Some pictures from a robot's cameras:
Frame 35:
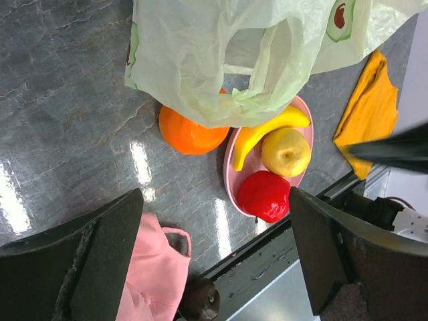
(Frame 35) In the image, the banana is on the right.
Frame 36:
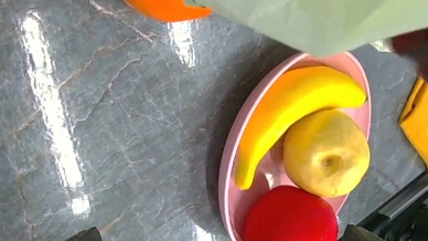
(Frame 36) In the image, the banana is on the right.
